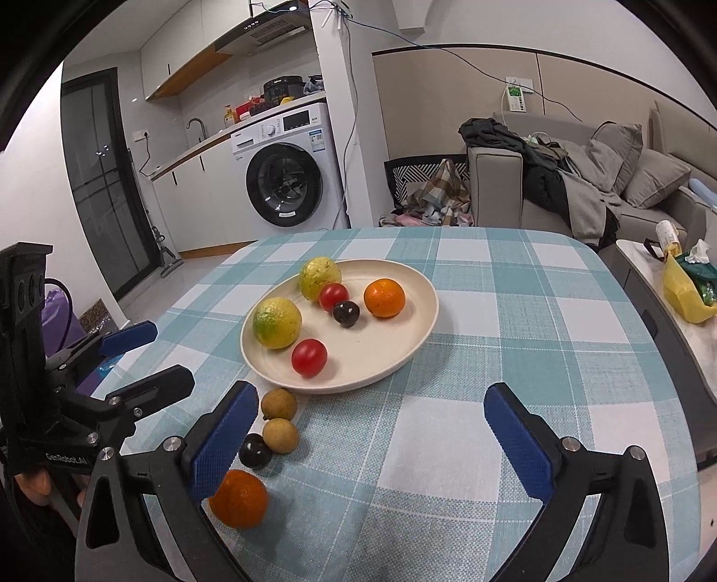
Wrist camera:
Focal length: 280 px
Seen from the camera, the spot at <240, 302> lies at a depth of 38.1 cm.
The depth of the spot at <191, 179> is 159.8 cm.
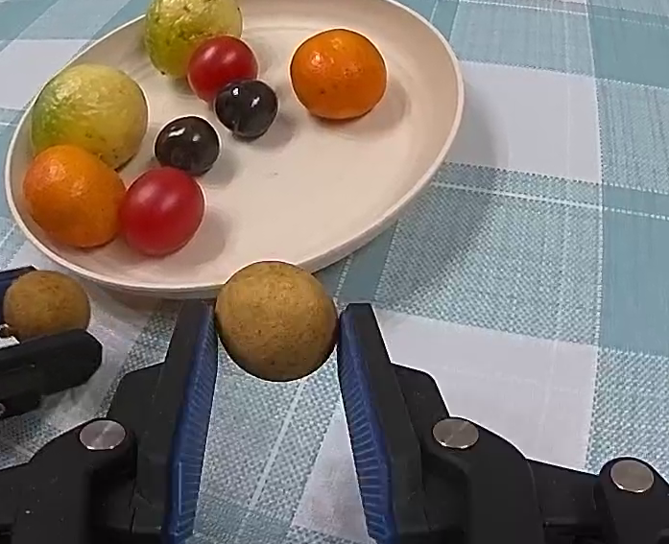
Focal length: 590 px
Seen from the camera, the spot at <598, 54> lies at a depth of 27.5 cm.
The depth of the spot at <305, 209> is 23.0 cm.
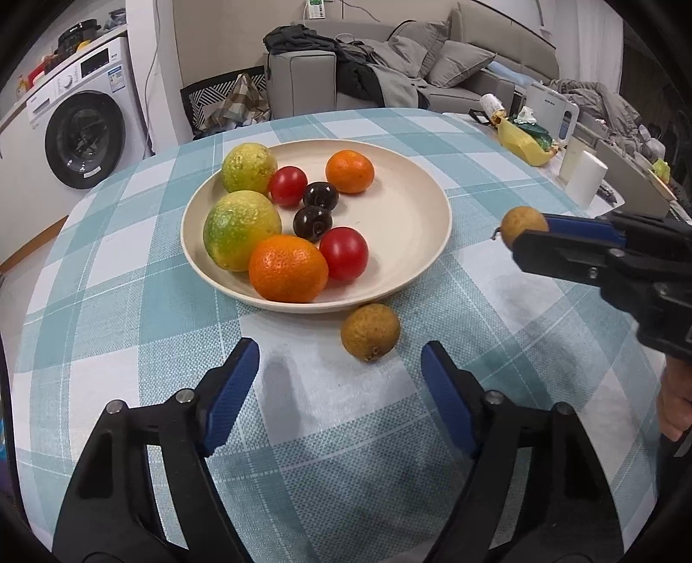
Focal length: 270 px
Seen from the camera, the spot at <240, 394> lies at a depth of 9.0 cm.
The depth of the spot at <443, 399> is 8.5 cm.
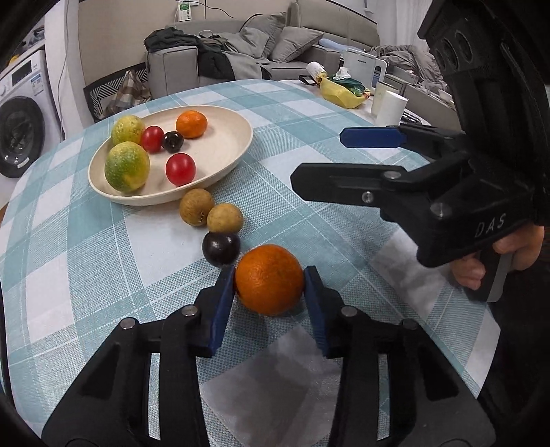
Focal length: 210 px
Seen from the camera, the spot at <279, 123> lies at a depth of 33.7 cm.
The depth of the spot at <137, 162> is 18.1 cm.
